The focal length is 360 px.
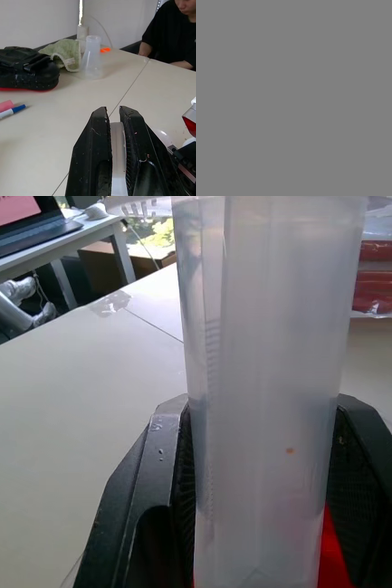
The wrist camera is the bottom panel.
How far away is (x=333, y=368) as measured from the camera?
0.070 m

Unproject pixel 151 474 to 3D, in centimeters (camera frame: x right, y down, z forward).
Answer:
(-0.8, 1.5, 6.4)

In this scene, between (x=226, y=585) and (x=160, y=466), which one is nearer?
(x=160, y=466)

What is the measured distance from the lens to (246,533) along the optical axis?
0.262 feet

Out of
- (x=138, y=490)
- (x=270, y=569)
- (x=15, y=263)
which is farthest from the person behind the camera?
(x=15, y=263)

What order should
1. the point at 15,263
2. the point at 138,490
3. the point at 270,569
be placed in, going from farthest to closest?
the point at 15,263 → the point at 270,569 → the point at 138,490

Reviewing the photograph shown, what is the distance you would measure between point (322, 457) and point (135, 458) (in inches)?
1.54

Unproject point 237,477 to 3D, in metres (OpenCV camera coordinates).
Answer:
(0.009, 0.018, 0.074)

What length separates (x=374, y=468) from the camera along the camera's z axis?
0.060m

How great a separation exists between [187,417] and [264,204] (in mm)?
45

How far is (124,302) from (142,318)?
6.4 cm

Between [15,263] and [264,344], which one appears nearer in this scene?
[264,344]

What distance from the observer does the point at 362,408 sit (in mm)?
74

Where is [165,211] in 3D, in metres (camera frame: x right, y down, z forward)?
(-0.006, -0.035, 0.069)

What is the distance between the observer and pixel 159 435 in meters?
0.071

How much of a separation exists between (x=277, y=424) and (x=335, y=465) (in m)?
0.018

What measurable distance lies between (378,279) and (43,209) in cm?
112.2

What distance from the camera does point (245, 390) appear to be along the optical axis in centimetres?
6.7

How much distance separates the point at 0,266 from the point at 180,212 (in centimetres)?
101.4

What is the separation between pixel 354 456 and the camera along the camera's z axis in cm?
6.6

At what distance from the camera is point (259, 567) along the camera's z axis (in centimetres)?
8.3

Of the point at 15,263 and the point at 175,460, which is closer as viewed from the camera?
the point at 175,460

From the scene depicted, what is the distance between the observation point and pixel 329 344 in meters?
0.067
